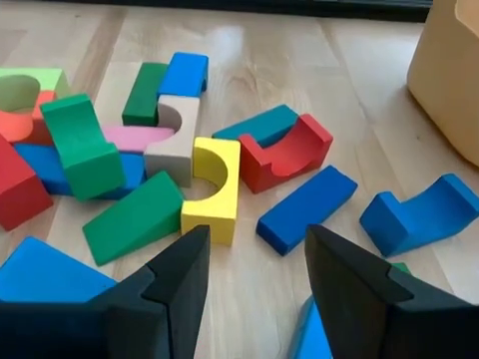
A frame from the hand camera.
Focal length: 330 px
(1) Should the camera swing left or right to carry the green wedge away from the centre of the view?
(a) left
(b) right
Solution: b
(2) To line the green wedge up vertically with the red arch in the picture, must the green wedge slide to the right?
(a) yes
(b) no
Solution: a
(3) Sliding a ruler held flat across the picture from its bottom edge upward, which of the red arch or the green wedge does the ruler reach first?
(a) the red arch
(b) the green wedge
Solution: b
